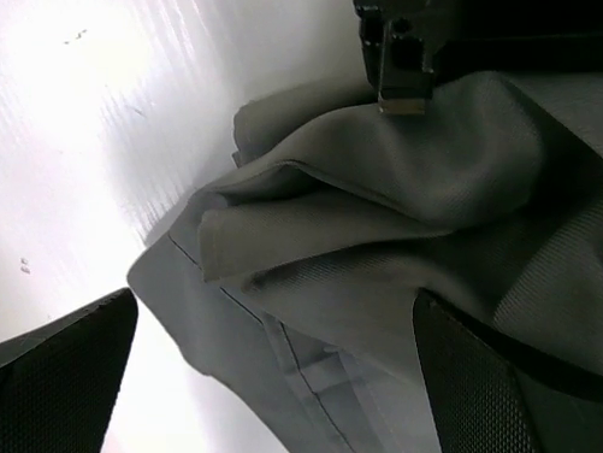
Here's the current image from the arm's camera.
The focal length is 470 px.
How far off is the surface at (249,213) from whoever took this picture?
approx. 17.0 cm
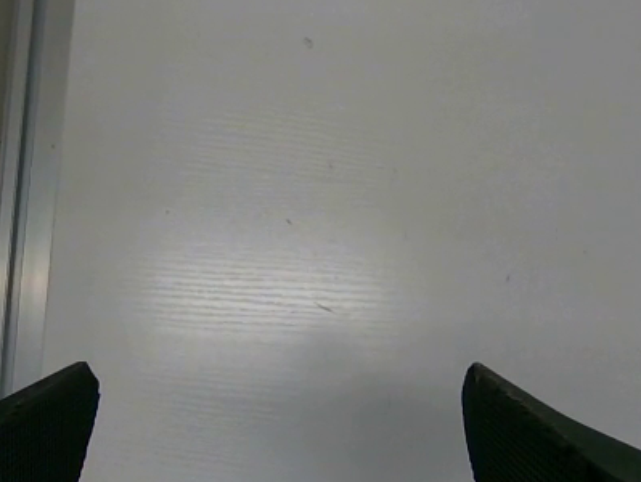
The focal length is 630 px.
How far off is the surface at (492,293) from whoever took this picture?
approx. 39.2 cm
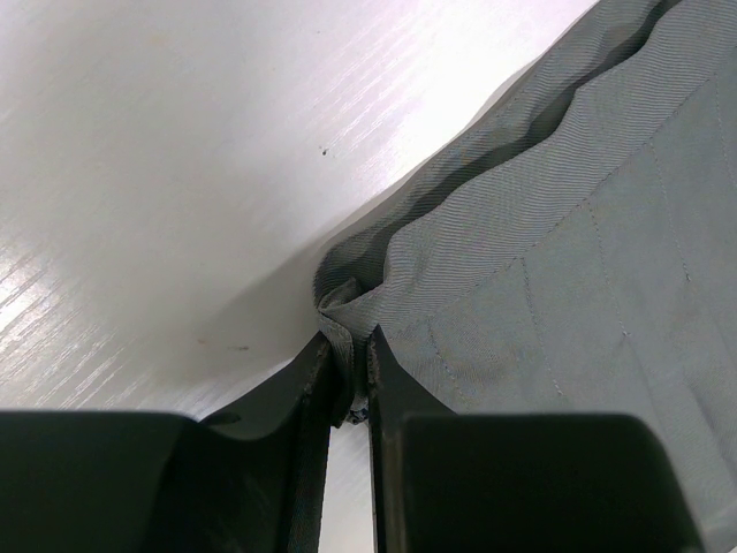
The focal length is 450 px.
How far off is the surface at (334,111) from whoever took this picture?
approx. 13.3 cm
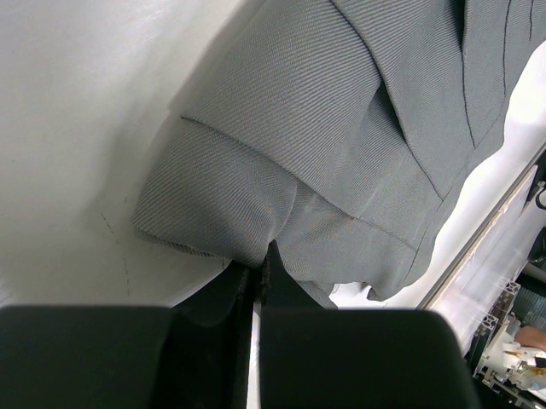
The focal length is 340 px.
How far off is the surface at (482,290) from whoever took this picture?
approx. 62.1 cm
